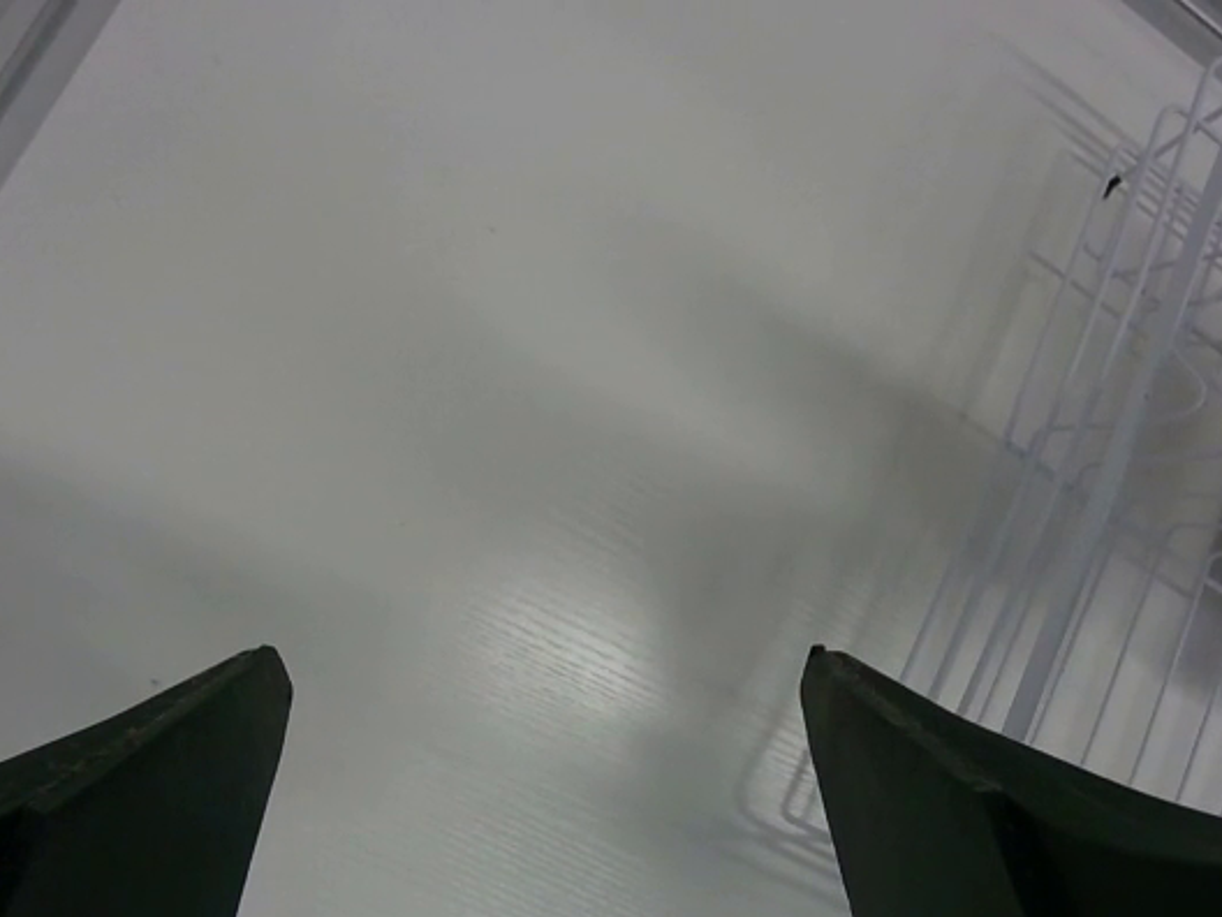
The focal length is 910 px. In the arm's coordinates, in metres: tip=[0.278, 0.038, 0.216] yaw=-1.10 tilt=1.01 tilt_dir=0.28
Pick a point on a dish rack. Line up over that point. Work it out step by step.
Dish rack: at (1093, 631)
Spot straight below the gripper: (400, 663)
Error right in the picture ≈ 0.337 m
Error up in the picture ≈ 0.012 m
Picture right, in the arm's axes = (cos(yaw), sin(yaw)) = (cos(-1.10), sin(-1.10)) = (0.454, -0.891)
Picture up, in the arm's axes = (-sin(yaw), cos(yaw)) = (0.891, 0.454)
Move = error right · picture right + error up · picture up = 0.337 · (0.454, -0.891) + 0.012 · (0.891, 0.454) = (0.164, -0.295) m
Target = tip + move = (0.278, 0.038) + (0.164, -0.295) = (0.442, -0.257) m
Distance to move = √(0.164² + (-0.295)²) = 0.338 m
Lined up before the move (within 0.02 m)? 0.338 ≥ 0.02, so no
